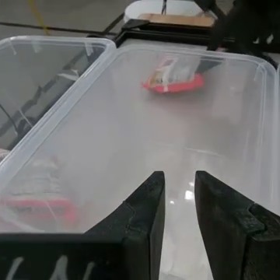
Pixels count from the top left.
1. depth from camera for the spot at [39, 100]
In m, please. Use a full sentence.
The spot at [39, 100] sits 0.409 meters from the camera.
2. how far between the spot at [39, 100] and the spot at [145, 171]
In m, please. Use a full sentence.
The spot at [39, 100] and the spot at [145, 171] sit about 0.203 meters from each other.
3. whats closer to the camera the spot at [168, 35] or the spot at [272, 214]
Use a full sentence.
The nearer to the camera, of the spot at [168, 35] and the spot at [272, 214], is the spot at [272, 214].
